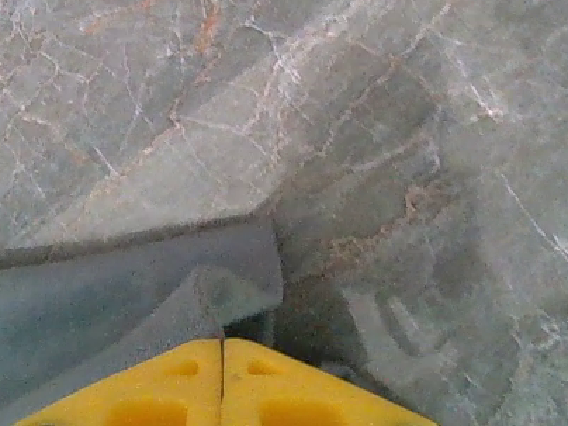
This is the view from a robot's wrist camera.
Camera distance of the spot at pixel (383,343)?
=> about 157 millimetres
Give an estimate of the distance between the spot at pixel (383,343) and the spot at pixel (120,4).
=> about 120 millimetres
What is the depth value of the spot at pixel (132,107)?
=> about 154 millimetres
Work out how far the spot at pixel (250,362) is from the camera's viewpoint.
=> about 84 millimetres
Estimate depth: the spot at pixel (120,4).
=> about 148 millimetres
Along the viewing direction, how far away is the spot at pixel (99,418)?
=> about 68 millimetres
